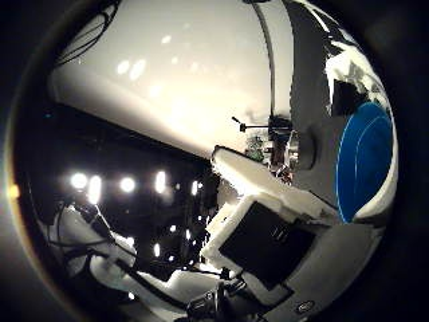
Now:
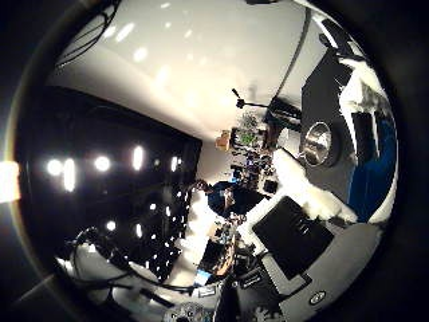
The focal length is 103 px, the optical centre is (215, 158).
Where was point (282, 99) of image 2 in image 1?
[278, 116]
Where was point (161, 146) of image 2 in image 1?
[183, 172]
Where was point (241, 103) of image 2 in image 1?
[243, 127]
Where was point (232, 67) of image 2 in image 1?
[228, 100]
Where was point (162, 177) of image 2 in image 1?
[184, 201]
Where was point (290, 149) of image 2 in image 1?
hidden
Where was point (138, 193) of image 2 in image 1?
[160, 215]
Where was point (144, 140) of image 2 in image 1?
[166, 165]
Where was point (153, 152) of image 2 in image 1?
[175, 176]
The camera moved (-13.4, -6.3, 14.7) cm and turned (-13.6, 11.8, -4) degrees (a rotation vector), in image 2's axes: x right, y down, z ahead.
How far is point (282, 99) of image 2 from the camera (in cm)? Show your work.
In image 1: (278, 116)
Lens distortion: too large to triangulate
Estimated depth: about 83.4 cm
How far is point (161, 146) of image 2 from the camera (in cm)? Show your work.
In image 1: (183, 172)
Lens distortion: small
Corrected for the turn = (183, 172) rotated by (13.6, -11.8, 4) degrees = (158, 144)
Shift in x = 158 - 161 = -3 px, too small to triangulate
Estimated depth: about 347.0 cm
